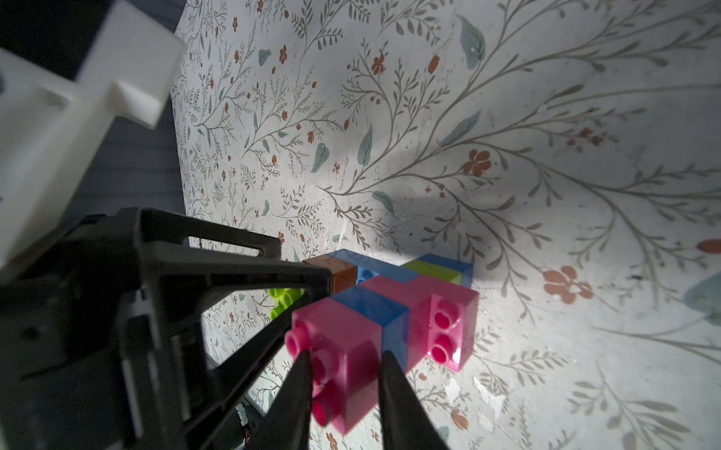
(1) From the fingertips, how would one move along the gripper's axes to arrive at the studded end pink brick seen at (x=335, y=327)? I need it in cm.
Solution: left: 0.6, up: 1.4, forward: 0.4
